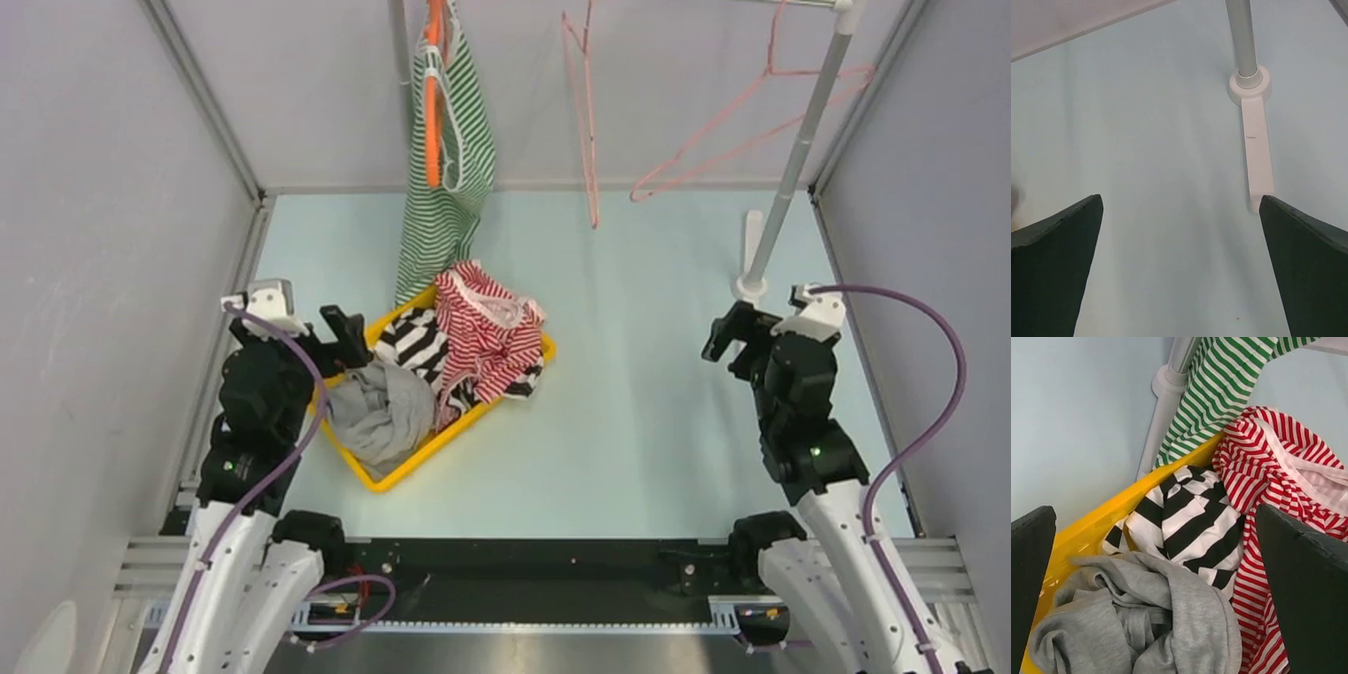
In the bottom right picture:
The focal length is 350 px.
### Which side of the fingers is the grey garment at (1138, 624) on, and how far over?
Left 17 mm

